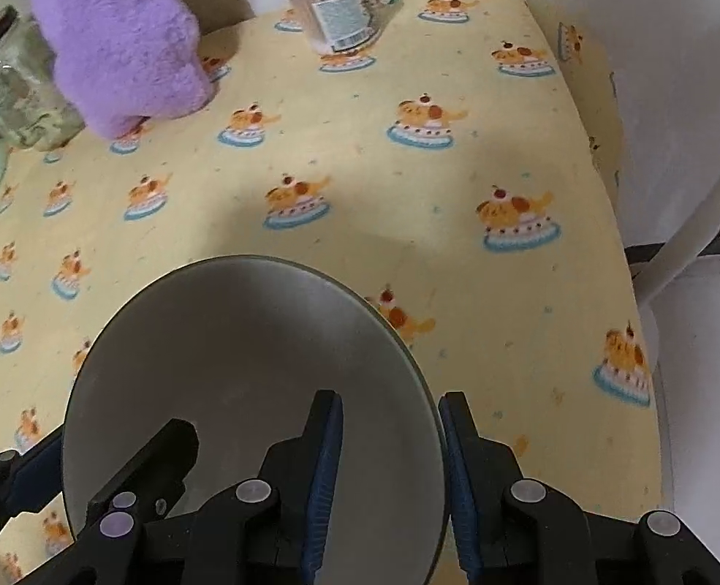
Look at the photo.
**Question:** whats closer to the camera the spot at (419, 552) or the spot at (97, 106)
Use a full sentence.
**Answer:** Between the spot at (419, 552) and the spot at (97, 106), the one closer to the camera is the spot at (419, 552).

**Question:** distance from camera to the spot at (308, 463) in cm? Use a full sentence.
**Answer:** The z-distance from the camera to the spot at (308, 463) is 8.9 cm.

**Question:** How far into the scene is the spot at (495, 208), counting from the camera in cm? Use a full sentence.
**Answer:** The camera sees the spot at (495, 208) at a depth of 20.9 cm.

